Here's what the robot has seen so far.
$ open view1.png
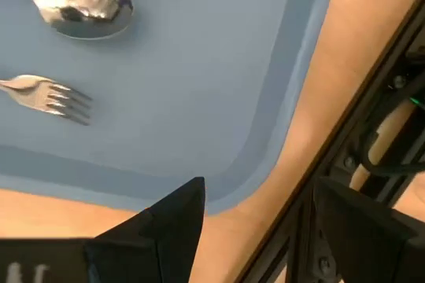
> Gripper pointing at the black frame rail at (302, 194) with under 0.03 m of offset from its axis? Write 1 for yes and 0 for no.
0
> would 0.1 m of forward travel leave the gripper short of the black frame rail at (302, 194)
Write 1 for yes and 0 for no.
0
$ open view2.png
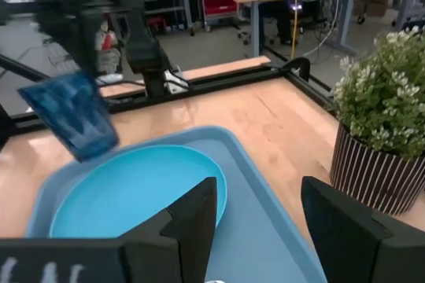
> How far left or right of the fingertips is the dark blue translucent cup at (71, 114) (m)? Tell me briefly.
Best guess: 0.233 m left.
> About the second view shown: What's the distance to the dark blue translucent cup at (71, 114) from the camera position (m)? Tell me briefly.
Roughly 0.345 m from the viewpoint.
